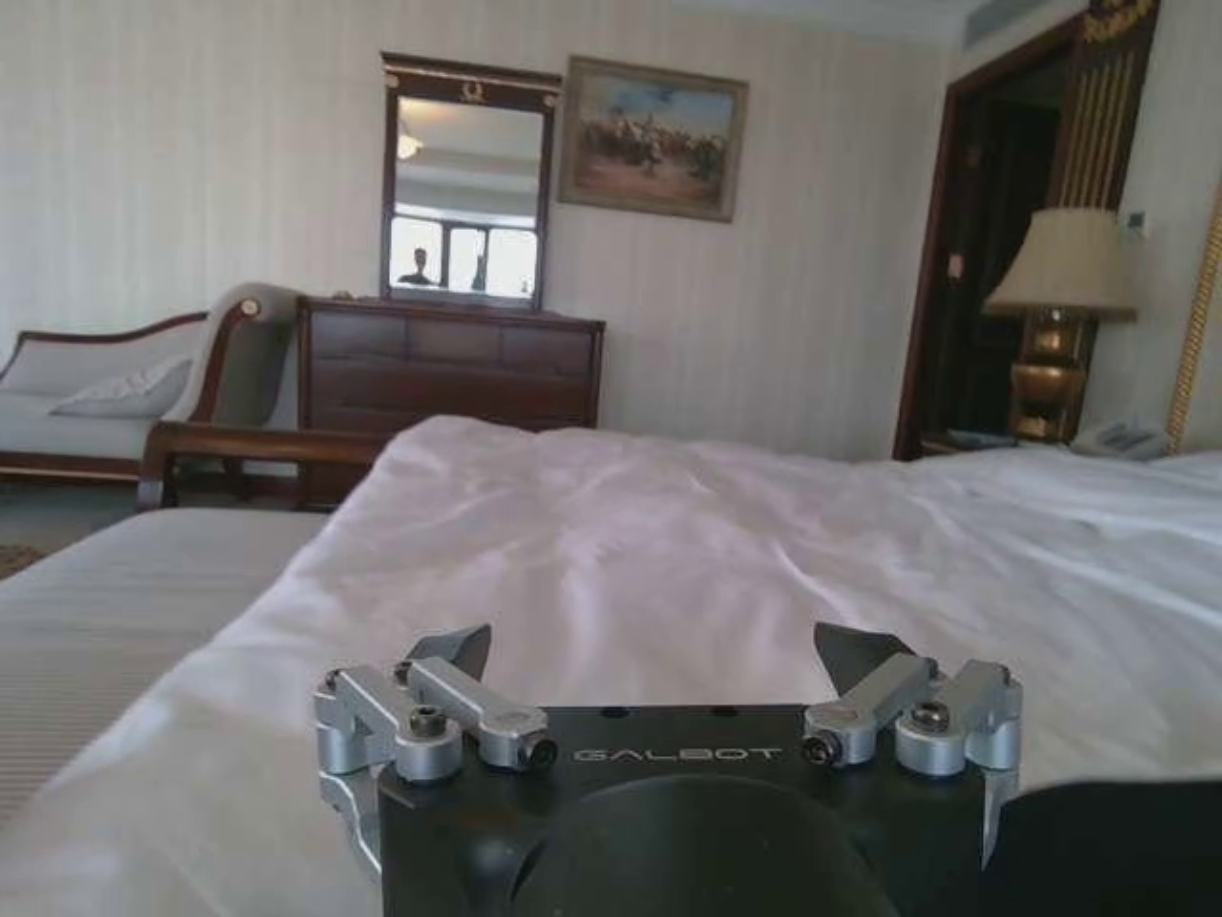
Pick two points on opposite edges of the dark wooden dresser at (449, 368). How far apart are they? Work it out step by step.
True span: about 112.6 cm
Edge pixels: (301, 365), (600, 373)
Apparent span = sqrt((600 - 301)^2 + (373 - 365)^2) = 299 px
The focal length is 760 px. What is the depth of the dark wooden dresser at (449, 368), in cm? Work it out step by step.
Depth = focal length * true span / apparent span = 760 * 112.6 / 299 = 286.2 cm
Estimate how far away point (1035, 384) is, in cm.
241.0
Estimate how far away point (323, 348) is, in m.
2.79
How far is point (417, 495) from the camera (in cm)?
83.9
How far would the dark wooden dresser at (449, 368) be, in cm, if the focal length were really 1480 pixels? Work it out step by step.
Depth = focal length * true span / apparent span = 1480 * 112.6 / 299 = 557.4 cm
